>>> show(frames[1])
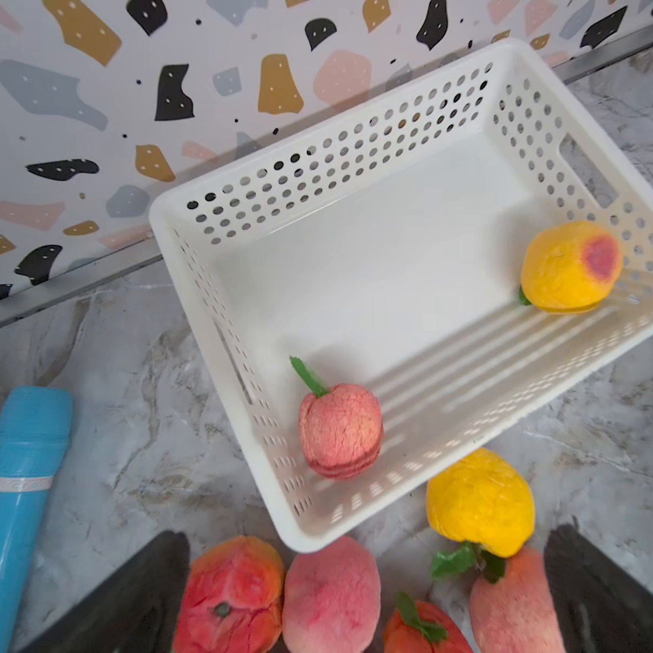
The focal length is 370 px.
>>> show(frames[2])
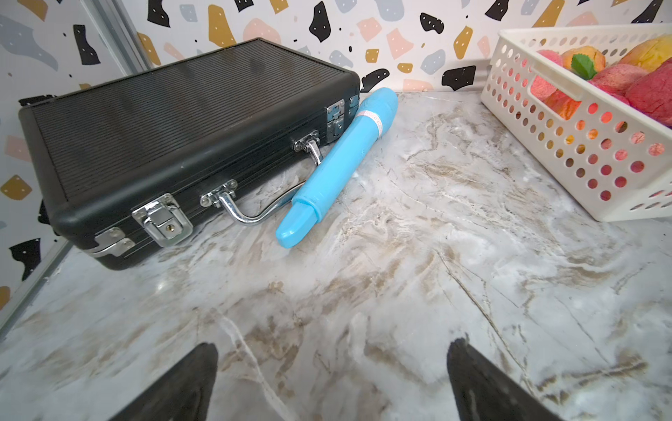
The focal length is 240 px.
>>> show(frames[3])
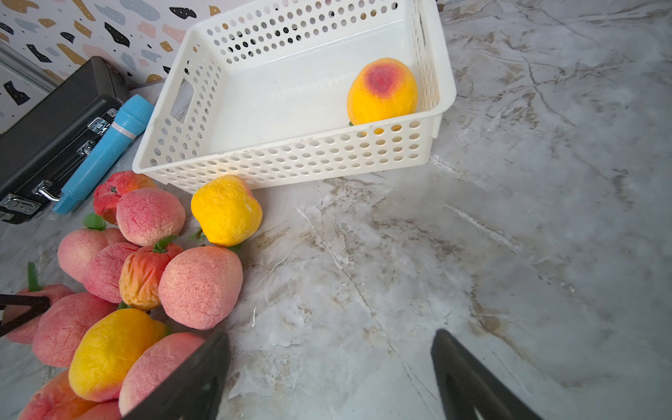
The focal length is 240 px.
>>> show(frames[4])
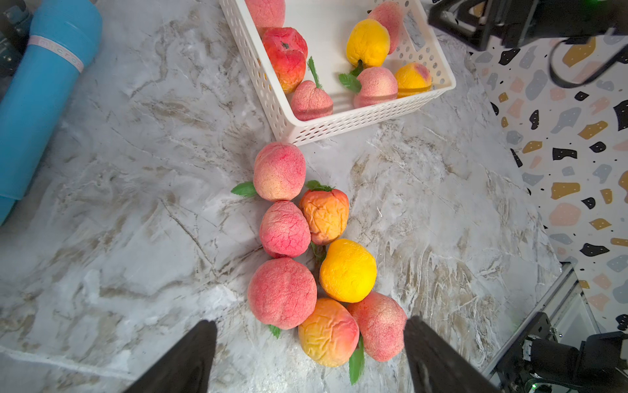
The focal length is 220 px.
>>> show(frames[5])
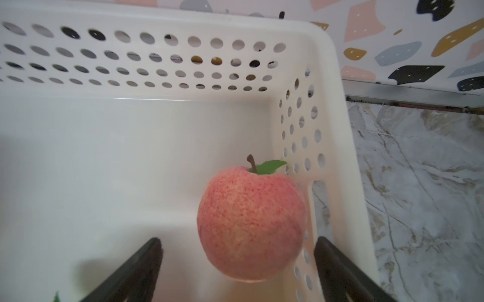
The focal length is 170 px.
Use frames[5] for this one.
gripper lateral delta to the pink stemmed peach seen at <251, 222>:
0.6 cm to the right
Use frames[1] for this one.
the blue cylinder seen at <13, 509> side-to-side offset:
24.5 cm to the left
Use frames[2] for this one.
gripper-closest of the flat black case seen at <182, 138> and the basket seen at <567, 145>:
the flat black case
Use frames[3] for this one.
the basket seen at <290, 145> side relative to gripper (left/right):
left
